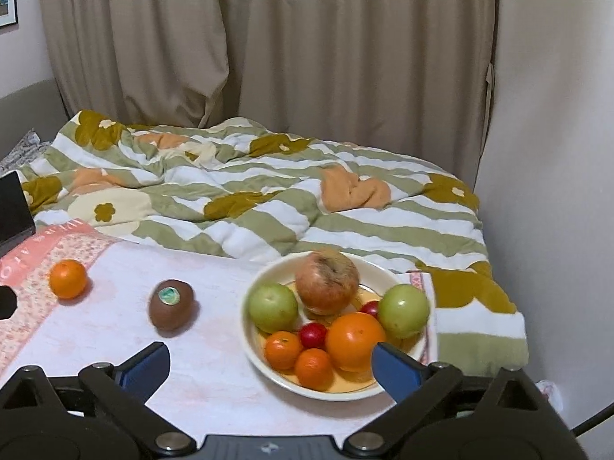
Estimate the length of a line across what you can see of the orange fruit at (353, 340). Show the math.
True size ≈ 5.8 cm
Edge pixels: (338, 367), (368, 314)
Apparent size = √((368 - 338)² + (367 - 314)²) = 61 px
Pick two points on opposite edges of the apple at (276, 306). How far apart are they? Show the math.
True size ≈ 5.1 cm
Edge pixels: (248, 312), (297, 302)
Apparent size = √((297 - 248)² + (312 - 302)²) = 50 px
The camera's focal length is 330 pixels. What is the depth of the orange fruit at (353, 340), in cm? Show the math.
Distance from the camera = focal length · true size / apparent size = 330 · 5.8 / 61 = 31.4 cm
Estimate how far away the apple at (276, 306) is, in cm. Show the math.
Distance from the camera = focal length · true size / apparent size = 330 · 5.1 / 50 = 33.7 cm
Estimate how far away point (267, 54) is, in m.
1.182
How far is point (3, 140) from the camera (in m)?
1.097
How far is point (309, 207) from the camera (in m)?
0.847
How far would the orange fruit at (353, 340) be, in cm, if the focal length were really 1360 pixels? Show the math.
Distance from the camera = focal length · true size / apparent size = 1360 · 5.8 / 61 = 129.3 cm
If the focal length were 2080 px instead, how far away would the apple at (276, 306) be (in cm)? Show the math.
Distance from the camera = focal length · true size / apparent size = 2080 · 5.1 / 50 = 212.2 cm
